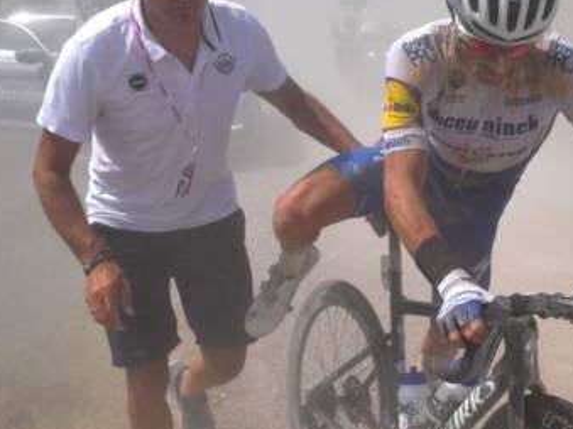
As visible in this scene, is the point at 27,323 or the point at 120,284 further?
the point at 27,323

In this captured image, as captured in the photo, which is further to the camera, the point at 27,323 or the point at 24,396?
the point at 27,323

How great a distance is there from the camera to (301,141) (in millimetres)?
11885

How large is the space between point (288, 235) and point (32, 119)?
799 cm

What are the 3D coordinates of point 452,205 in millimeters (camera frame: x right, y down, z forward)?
(560, -33, 3078)

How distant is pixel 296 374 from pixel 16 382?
2.09 m

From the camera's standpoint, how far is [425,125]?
2832 mm

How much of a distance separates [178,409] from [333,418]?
1.39 meters

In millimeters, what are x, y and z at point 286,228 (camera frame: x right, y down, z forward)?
(3, 49, 3133)

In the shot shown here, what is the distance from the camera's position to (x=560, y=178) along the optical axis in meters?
8.97

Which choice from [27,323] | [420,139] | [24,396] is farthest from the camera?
[27,323]

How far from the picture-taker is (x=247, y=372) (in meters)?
5.21

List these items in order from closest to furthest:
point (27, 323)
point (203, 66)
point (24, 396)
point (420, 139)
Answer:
1. point (420, 139)
2. point (203, 66)
3. point (24, 396)
4. point (27, 323)

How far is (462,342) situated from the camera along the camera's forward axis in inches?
87.9

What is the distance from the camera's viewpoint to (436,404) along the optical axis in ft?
9.63

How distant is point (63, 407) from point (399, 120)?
2898mm

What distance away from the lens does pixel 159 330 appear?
3534 mm

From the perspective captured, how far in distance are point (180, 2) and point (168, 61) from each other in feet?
0.71

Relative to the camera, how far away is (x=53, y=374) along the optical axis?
5.33 meters

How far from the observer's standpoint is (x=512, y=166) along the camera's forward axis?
3.00 metres

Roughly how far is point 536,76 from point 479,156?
12.9 inches

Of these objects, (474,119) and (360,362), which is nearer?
(474,119)

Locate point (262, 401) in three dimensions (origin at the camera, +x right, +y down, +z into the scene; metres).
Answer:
(-0.12, 0.98, 4.85)
